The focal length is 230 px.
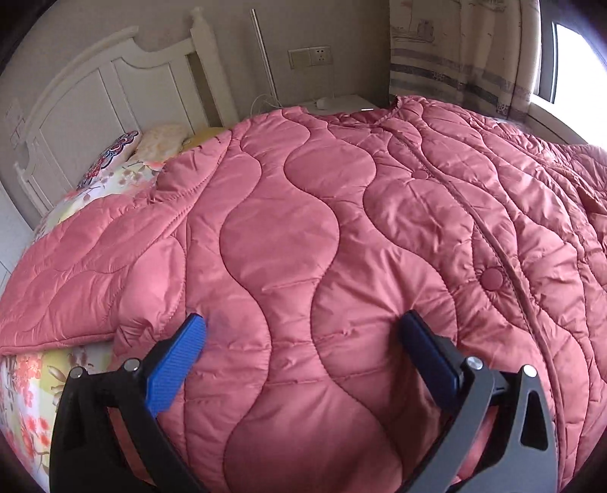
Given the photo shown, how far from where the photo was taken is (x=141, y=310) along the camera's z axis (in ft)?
0.364

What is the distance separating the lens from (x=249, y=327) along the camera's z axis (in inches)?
4.11

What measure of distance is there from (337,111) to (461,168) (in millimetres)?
695

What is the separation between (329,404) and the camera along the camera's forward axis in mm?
78

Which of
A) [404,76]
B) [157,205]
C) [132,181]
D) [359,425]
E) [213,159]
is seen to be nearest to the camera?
[359,425]

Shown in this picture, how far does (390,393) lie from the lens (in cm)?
7.8

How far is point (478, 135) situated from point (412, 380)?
287 mm

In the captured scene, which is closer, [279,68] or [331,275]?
[331,275]

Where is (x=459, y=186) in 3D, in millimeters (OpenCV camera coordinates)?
(123, -49, 149)

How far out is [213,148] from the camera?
231 mm

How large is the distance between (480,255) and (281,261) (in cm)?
11.8

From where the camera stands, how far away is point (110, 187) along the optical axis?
0.262 meters

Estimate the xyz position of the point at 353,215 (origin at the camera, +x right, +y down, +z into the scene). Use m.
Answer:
(0.032, -0.021, 0.146)

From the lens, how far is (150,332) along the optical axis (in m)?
0.104

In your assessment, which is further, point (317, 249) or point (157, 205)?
point (157, 205)

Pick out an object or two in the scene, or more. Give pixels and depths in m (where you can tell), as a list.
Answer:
- white headboard (114, 95)
- large pink quilted coat (304, 235): 0.139 m
- wall socket (311, 57): 0.714 m

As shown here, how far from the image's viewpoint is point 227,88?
730 millimetres

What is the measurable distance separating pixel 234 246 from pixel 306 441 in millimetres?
113
